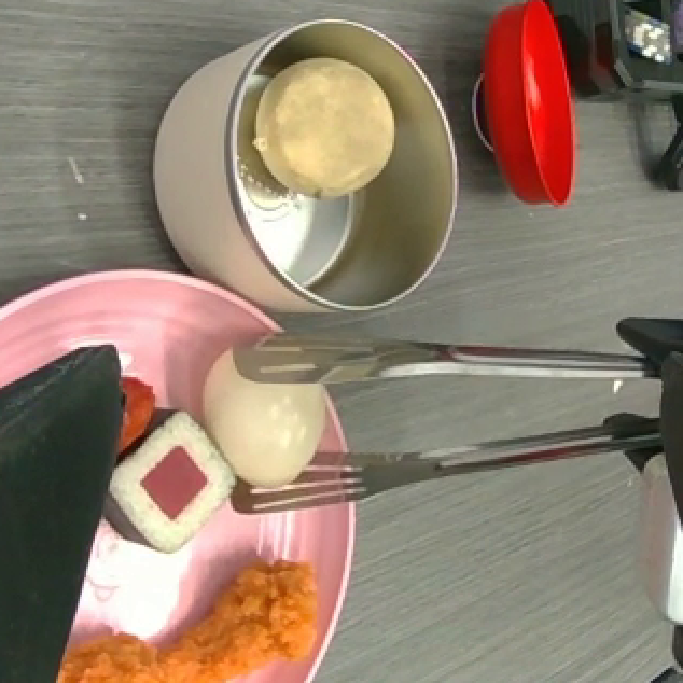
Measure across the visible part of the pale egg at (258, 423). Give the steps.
Physical span ~ 5.0 cm
Edges: (203, 403), (320, 447)
Apparent span = sqrt((320 - 203)**2 + (447 - 403)**2) = 125 px
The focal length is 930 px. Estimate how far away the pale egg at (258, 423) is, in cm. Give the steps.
Distance = focal length * physical span / apparent span = 930 * 5.0 / 125 = 37.2 cm
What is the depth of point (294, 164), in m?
0.386
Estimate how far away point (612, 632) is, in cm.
56.8
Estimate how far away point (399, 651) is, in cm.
44.8
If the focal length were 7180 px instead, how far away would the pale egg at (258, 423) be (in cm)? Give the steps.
Distance = focal length * physical span / apparent span = 7180 * 5.0 / 125 = 287.2 cm
